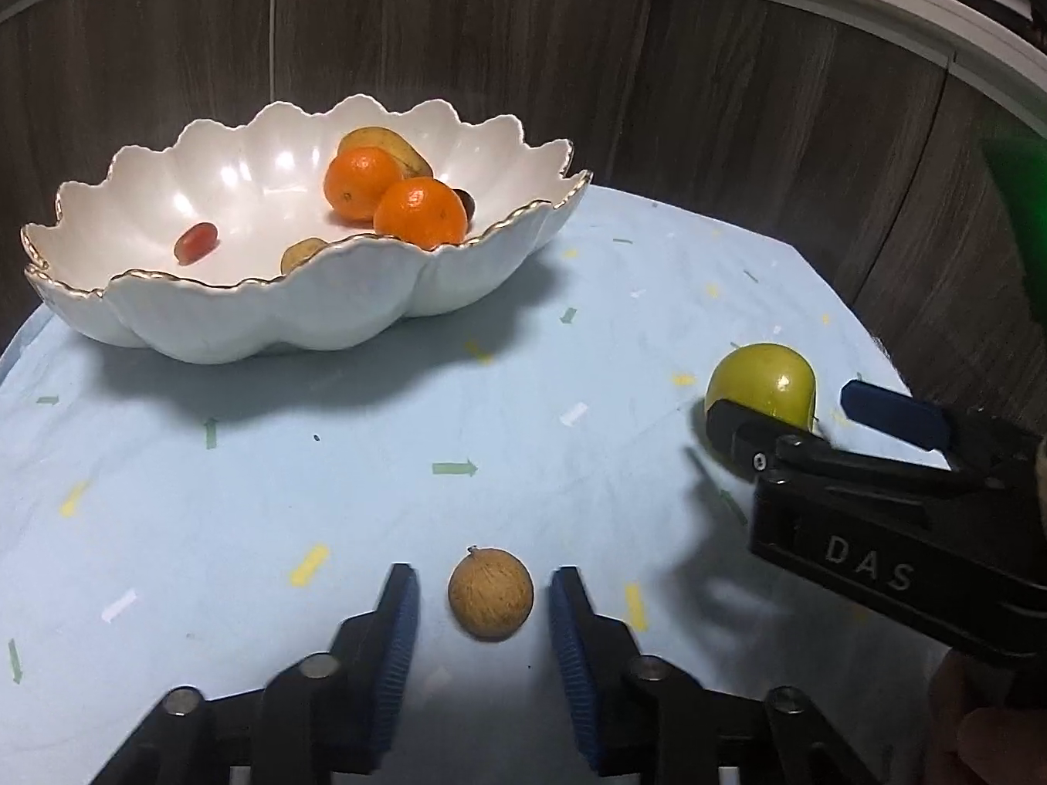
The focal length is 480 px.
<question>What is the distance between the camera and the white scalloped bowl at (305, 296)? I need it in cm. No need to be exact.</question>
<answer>12 cm.</answer>
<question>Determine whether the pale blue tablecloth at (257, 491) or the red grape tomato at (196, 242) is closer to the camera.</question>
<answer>The pale blue tablecloth.</answer>
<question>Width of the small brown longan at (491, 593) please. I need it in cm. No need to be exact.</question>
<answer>2 cm.</answer>
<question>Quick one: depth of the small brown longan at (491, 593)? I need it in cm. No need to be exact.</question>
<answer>11 cm.</answer>
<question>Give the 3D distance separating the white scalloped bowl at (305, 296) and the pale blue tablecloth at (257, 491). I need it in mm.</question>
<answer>63 mm.</answer>
